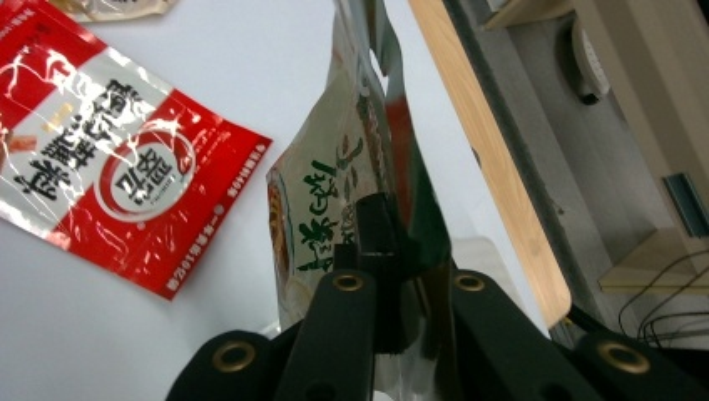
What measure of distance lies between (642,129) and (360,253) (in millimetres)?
1447

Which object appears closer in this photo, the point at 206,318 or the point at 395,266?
the point at 395,266

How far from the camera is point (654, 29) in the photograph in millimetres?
1061

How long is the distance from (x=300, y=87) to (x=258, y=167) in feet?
0.329

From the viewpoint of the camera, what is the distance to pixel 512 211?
0.497 m

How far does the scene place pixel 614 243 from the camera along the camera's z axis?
1.529m

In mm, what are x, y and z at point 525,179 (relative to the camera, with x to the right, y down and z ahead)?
(661, -79, 1391)

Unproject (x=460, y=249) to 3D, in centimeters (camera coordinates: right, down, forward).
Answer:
(10.3, 4.8, 34.9)

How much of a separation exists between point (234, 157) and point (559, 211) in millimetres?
1445

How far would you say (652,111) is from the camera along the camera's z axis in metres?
1.126

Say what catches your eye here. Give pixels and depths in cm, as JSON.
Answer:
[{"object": "red snack packet", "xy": [126, 159], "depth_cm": 29.2}]

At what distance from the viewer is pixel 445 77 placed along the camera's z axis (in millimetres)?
497

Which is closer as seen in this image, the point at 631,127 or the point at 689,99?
the point at 689,99

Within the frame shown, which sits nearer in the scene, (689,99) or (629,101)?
(689,99)

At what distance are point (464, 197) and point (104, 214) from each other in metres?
0.363

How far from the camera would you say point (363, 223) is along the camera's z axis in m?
0.089

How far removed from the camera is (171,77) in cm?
32.4

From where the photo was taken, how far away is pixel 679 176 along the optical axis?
1122 millimetres
